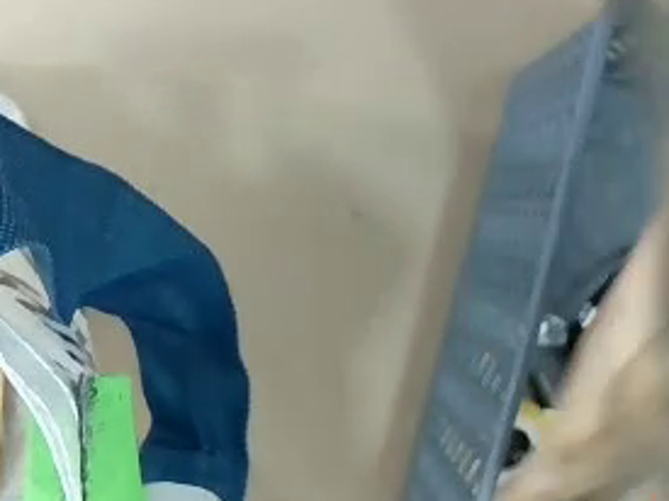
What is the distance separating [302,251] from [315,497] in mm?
95

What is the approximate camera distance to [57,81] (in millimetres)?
310

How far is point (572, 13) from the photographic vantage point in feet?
1.087

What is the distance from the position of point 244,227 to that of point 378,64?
77mm

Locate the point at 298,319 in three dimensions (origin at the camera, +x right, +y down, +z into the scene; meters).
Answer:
(-0.013, 0.025, 0.324)

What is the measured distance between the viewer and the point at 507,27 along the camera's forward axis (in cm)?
32.5

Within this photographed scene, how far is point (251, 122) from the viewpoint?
12.43 inches

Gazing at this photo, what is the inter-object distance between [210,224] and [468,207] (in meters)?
0.095

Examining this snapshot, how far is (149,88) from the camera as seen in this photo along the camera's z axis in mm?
313

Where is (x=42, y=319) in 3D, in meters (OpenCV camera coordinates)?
(-0.043, 0.010, 0.126)

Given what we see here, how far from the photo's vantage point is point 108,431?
0.128 m

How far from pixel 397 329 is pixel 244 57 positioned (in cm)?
11.5

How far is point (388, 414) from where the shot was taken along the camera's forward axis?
1.085 ft

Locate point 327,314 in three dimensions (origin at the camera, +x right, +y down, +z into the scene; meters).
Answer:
(-0.003, 0.024, 0.324)

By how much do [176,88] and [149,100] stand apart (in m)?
0.011

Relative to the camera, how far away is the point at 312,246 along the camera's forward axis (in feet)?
1.054

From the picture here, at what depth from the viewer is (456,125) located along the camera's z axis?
12.72 inches

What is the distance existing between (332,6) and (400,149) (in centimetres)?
5.8
